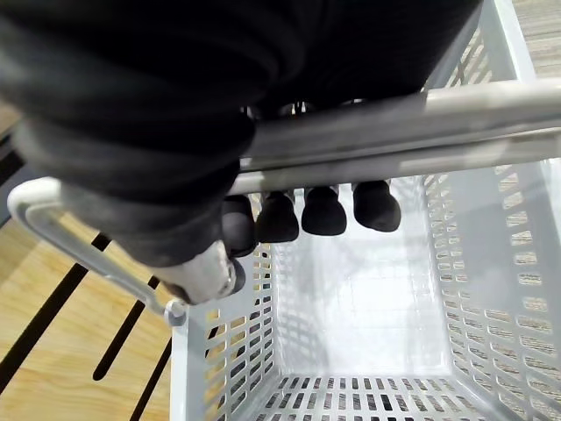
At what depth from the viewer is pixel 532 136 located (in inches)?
2.91

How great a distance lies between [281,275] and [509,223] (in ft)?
0.768

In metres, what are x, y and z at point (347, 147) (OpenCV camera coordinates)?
(0.020, -0.020, 0.072)

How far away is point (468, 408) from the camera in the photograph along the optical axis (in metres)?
0.229

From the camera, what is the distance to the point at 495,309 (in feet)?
0.682

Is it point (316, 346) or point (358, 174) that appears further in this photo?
point (316, 346)

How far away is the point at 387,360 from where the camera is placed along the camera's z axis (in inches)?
12.20

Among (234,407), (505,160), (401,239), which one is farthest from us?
(401,239)

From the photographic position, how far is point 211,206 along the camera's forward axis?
2.33 inches

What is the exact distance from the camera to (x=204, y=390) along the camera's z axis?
199 millimetres

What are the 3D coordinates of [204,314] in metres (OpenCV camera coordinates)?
(-0.052, 0.069, 0.197)

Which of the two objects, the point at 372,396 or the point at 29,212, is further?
the point at 372,396

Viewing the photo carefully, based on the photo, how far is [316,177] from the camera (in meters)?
0.089

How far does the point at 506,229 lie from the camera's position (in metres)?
0.179

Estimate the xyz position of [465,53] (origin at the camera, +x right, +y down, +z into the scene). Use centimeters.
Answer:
(14.2, -12.5, 19.8)

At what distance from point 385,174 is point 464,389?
0.292 meters

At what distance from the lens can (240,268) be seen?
104 millimetres

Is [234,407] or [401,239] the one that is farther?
[401,239]

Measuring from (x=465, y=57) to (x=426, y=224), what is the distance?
0.590 feet

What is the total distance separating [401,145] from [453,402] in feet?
0.925

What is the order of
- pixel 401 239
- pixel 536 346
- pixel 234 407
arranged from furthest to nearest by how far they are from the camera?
pixel 401 239, pixel 234 407, pixel 536 346

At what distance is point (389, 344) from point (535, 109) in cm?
30.9

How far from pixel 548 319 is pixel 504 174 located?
9.0 centimetres
